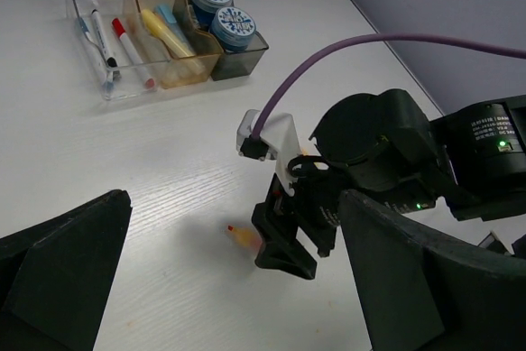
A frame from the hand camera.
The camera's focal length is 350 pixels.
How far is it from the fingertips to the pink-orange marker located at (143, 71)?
0.334 m
